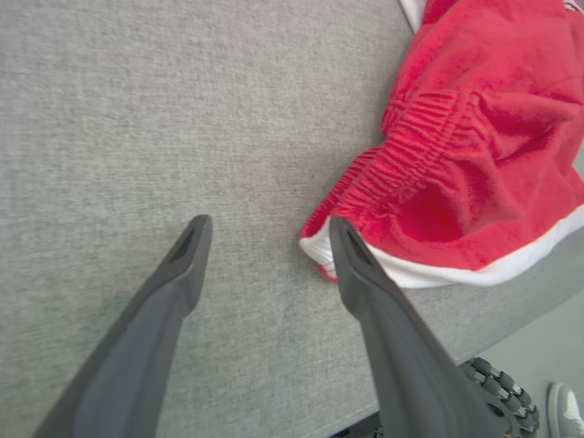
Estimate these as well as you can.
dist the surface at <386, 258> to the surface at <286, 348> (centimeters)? ~6.1 cm
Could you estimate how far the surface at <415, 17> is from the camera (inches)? ~7.9 in
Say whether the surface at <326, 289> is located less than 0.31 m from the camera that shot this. yes
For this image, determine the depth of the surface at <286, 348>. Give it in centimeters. ~12.5 cm
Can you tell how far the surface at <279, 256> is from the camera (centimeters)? ~12.5 cm
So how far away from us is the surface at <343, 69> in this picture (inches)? ~6.3 in
